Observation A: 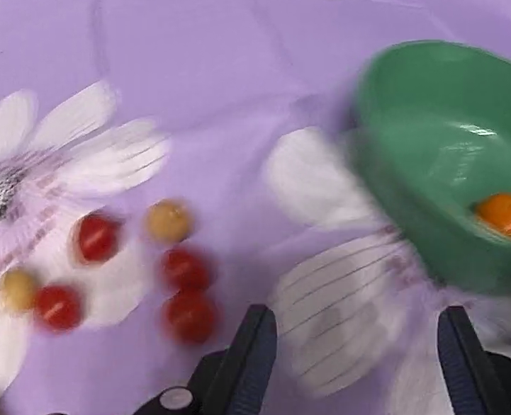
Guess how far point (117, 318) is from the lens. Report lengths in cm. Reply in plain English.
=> That's 23 cm.
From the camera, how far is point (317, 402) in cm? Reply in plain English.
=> I'd estimate 20 cm.
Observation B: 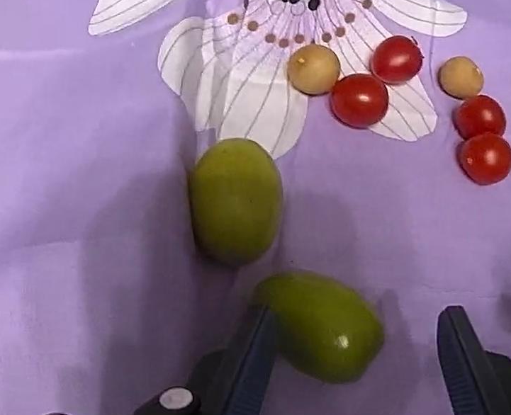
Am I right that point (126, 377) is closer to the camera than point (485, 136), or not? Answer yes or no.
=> yes
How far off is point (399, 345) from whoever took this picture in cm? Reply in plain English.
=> Maybe 16 cm.
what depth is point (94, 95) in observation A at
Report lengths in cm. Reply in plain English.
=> 33 cm from the camera.
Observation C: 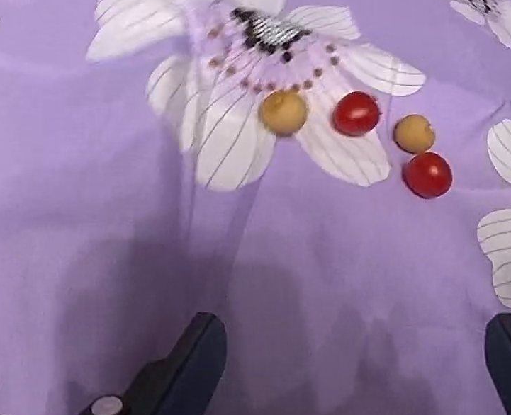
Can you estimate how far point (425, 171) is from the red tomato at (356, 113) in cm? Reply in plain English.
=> Roughly 6 cm.
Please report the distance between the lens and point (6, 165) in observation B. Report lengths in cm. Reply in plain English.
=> Close to 16 cm.
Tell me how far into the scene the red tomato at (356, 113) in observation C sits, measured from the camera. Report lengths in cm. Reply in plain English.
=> About 26 cm from the camera.
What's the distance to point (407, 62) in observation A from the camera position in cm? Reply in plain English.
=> Around 30 cm.
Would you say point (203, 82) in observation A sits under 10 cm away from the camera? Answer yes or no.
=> no
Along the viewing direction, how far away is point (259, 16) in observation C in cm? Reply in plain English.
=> Approximately 26 cm.
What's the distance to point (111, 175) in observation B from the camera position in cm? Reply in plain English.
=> Maybe 14 cm.
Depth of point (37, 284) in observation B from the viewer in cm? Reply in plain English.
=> 12 cm.
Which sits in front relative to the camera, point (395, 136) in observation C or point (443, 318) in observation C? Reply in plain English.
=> Pretty sure it's point (443, 318) in observation C.
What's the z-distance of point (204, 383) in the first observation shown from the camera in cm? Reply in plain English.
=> That's 9 cm.
